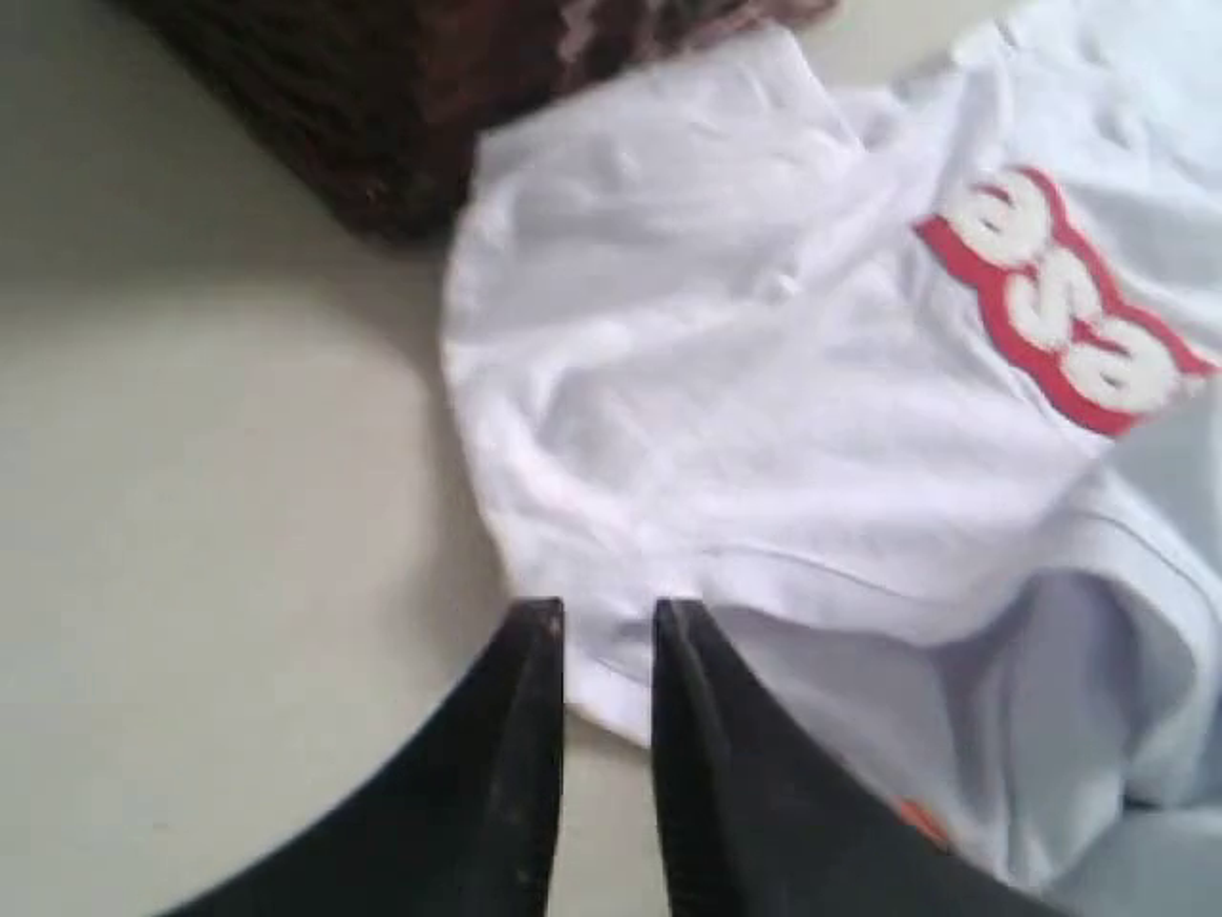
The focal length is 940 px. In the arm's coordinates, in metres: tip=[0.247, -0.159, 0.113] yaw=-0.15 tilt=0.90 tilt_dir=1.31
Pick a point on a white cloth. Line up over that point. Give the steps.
White cloth: at (799, 352)
Where the gripper would land: (540, 816)
Gap right in the image ≈ 0.081 m
Gap up in the image ≈ 0.146 m
Image right, in the arm's axes = (cos(yaw), sin(yaw)) = (cos(-0.15), sin(-0.15)) = (0.989, -0.149)
Image up, in the arm's axes = (-sin(yaw), cos(yaw)) = (0.149, 0.989)
Move = gap right × image right + gap up × image up = 0.081 × (0.989, -0.149) + 0.146 × (0.149, 0.989) = (0.102, 0.132) m
New position = tip + move = (0.247, -0.159) + (0.102, 0.132) = (0.349, -0.027) m
Distance to move = √(0.102² + 0.132²) = 0.167 m
Lined up before moving (within 0.02 m)? 0.167 ≥ 0.02, so no
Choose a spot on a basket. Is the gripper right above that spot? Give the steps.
Basket: at (371, 94)
Where the gripper would land: (540, 816)
Gap right in the image ≈ -0.061 m
Gap up in the image ≈ 0.189 m
Image right, in the arm's axes = (cos(yaw), sin(yaw)) = (cos(-0.15), sin(-0.15)) = (0.989, -0.149)
Image up, in the arm's axes = (-sin(yaw), cos(yaw)) = (0.149, 0.989)
Move = gap right × image right + gap up × image up = -0.061 × (0.989, -0.149) + 0.189 × (0.149, 0.989) = (-0.032, 0.196) m
New position = tip + move = (0.247, -0.159) + (-0.032, 0.196) = (0.215, 0.037) m
Distance to move = √((-0.032)² + 0.196²) = 0.199 m
Lined up (within 0.02 m)? 0.199 ≥ 0.02, so no
